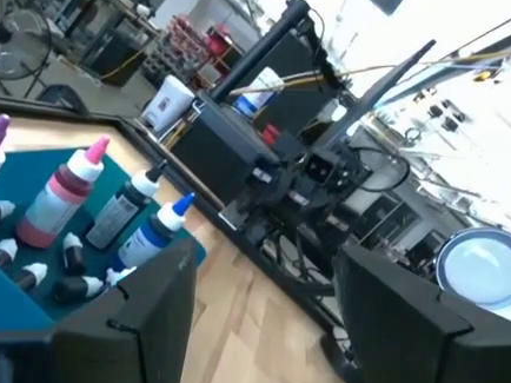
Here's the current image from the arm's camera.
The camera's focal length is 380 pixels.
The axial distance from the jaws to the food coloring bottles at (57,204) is 21.8 centimeters.
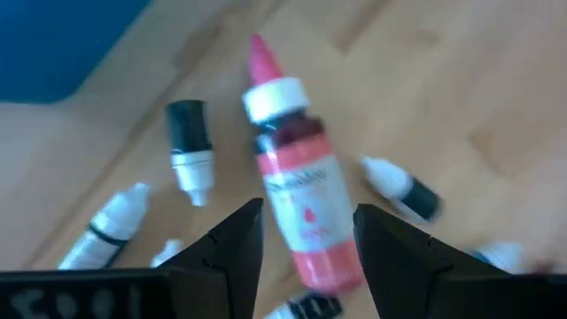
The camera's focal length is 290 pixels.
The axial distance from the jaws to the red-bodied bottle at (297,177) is 3.1 centimeters.
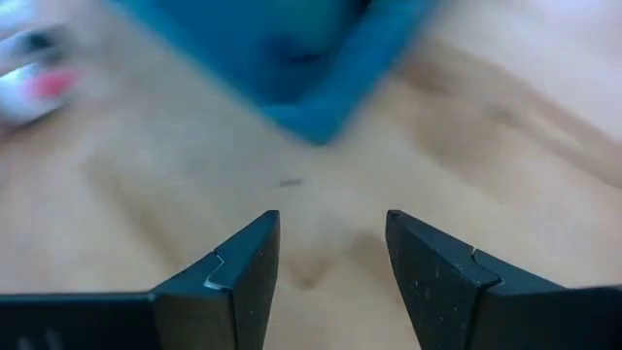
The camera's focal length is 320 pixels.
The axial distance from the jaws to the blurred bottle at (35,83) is 10.3 centimeters.
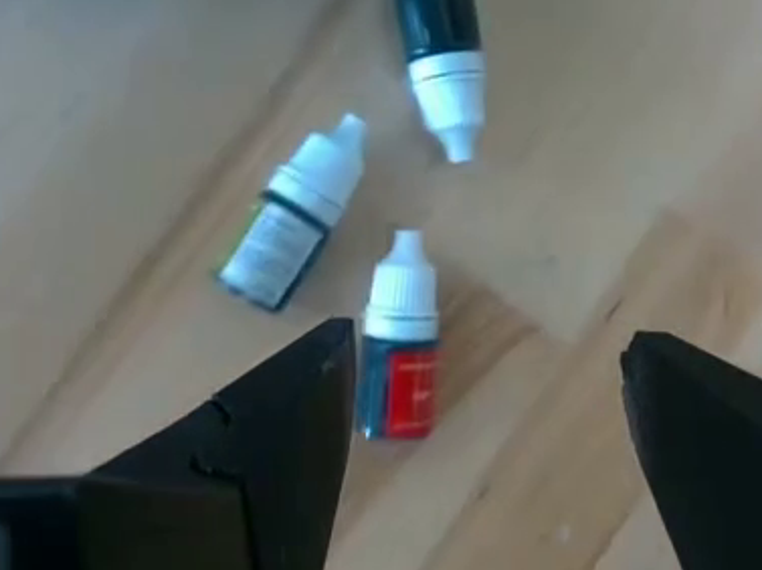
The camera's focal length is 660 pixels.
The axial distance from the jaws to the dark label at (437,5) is 7.3 centimeters.
